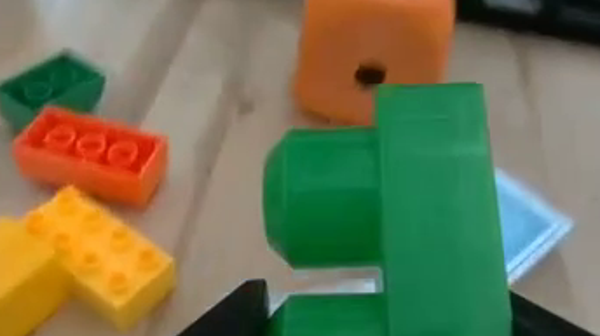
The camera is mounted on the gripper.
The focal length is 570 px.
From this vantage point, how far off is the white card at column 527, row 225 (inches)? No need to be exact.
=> Around 11 inches
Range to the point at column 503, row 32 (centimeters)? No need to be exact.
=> Around 44 centimeters
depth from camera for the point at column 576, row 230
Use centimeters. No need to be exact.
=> Around 30 centimeters
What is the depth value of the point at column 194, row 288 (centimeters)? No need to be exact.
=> Around 25 centimeters
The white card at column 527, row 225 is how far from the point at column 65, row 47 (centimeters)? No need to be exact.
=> Around 29 centimeters
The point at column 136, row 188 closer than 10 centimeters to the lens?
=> No
